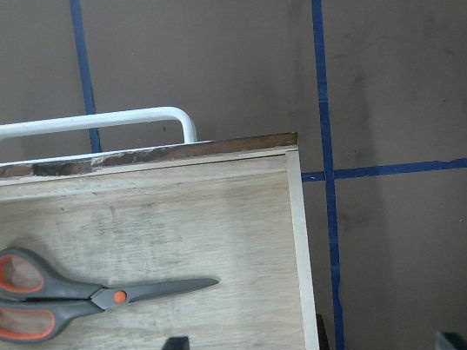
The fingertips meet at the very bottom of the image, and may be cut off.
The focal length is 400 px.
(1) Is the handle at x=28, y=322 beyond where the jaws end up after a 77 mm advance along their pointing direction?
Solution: Yep
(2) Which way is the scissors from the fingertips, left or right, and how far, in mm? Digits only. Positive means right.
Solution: -207
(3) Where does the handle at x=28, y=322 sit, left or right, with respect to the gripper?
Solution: left
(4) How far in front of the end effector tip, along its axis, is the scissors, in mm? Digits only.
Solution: 171
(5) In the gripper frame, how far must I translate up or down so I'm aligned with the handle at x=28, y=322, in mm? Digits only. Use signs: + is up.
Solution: -65
